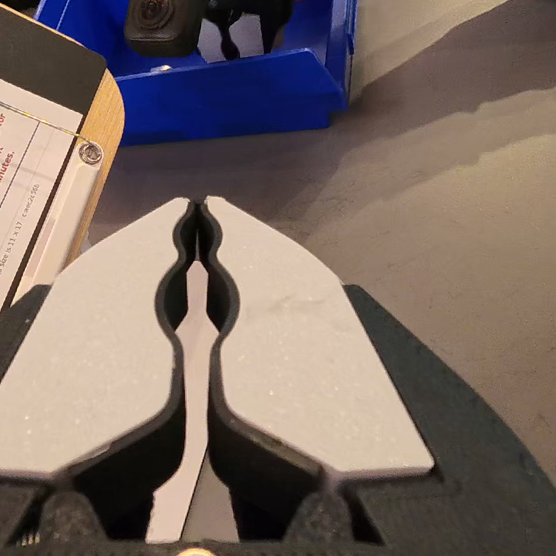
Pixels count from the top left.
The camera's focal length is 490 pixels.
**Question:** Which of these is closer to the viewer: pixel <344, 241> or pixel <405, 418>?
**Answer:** Pixel <405, 418>.

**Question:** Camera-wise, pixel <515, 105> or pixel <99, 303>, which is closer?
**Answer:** Pixel <99, 303>.

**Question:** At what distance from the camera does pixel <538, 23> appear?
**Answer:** 411 millimeters.

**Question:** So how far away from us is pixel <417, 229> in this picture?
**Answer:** 371 millimeters.

